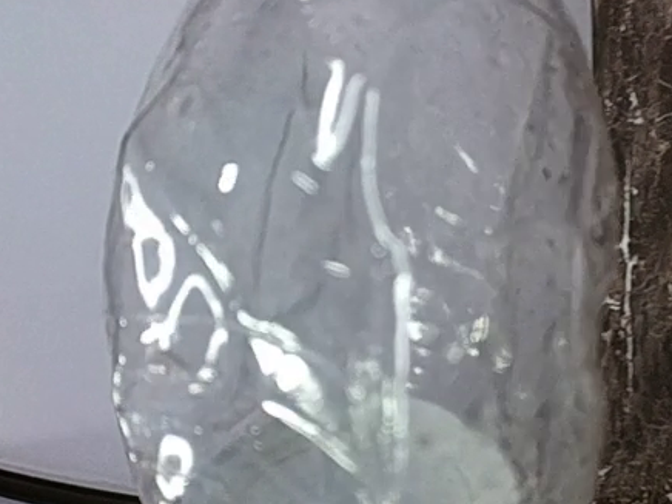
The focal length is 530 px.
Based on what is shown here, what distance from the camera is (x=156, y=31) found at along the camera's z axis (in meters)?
0.576

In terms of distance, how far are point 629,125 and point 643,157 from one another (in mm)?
48

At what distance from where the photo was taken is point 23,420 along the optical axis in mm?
591

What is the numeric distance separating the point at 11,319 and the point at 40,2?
0.405 meters

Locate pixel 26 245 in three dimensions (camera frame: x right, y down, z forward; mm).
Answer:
(-381, -7, 577)

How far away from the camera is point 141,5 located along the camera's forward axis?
1.872 feet

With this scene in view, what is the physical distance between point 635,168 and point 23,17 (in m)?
0.753

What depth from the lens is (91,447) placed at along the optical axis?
0.604 meters

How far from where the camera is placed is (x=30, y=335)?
0.585 meters

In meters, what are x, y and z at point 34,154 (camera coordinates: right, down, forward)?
(-0.370, -0.118, 0.570)

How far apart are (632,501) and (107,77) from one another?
2.459 feet

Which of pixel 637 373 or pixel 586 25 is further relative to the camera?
pixel 586 25

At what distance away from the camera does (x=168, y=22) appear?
575 millimetres

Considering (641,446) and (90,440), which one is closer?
(641,446)

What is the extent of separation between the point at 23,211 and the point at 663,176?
2.362 ft

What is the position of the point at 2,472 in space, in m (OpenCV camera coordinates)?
(-0.460, 0.303, 0.585)

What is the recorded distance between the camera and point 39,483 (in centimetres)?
59.0

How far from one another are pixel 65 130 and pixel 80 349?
26.7 cm

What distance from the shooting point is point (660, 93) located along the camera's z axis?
17.95 inches

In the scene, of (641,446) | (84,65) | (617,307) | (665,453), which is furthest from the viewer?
(84,65)

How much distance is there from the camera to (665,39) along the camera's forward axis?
443 millimetres

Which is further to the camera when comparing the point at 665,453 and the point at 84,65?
the point at 84,65

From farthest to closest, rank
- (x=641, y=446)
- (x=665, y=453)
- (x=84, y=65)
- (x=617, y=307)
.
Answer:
(x=84, y=65)
(x=617, y=307)
(x=641, y=446)
(x=665, y=453)
